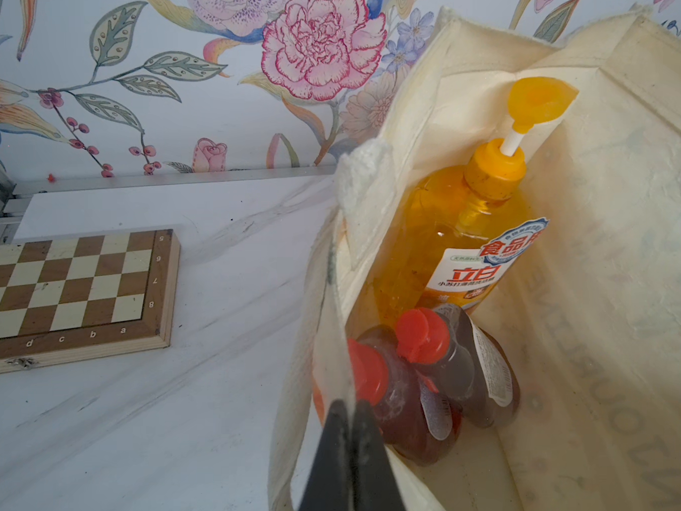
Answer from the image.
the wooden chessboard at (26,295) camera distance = 34.6 centimeters
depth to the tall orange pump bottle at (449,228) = 22.3 centimeters
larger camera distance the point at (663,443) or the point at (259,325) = the point at (259,325)
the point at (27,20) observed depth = 33.3 centimeters
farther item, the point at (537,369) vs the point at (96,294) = the point at (96,294)
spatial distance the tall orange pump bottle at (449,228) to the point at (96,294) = 34.6 centimeters
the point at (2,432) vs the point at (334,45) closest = the point at (2,432)
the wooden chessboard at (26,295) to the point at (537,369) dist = 48.2 centimeters
